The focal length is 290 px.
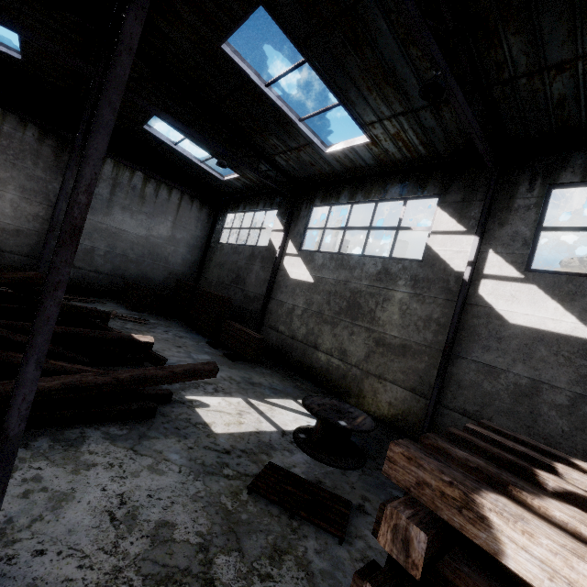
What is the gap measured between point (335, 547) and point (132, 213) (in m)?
17.9

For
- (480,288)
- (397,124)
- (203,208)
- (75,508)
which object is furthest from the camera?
(203,208)

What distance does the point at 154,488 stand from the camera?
145 inches

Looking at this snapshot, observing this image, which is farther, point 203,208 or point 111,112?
point 203,208

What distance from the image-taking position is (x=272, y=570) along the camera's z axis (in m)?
3.06

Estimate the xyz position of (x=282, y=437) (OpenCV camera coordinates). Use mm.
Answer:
(-213, 2920, 5934)

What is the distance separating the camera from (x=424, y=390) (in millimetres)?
7766

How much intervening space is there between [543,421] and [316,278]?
7.68m

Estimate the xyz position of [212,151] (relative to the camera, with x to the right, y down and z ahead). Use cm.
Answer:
(-376, -656, 1358)

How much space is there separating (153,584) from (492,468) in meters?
3.01

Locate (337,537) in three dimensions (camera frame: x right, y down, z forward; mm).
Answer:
(541, 3024, 3645)

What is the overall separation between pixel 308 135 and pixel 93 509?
10.4 m

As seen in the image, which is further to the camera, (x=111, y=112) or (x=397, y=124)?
(x=397, y=124)

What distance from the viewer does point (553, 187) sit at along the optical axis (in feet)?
22.1

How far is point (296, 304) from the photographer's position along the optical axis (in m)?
12.1

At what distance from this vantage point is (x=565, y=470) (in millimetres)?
2393

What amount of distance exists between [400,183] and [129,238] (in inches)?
576

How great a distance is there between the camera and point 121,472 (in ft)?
12.5

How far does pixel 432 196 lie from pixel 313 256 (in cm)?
483

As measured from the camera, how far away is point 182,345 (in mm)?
10781

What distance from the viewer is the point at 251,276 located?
591 inches

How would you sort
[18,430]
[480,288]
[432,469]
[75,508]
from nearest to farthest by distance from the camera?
[432,469]
[18,430]
[75,508]
[480,288]

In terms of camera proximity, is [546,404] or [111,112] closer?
[111,112]
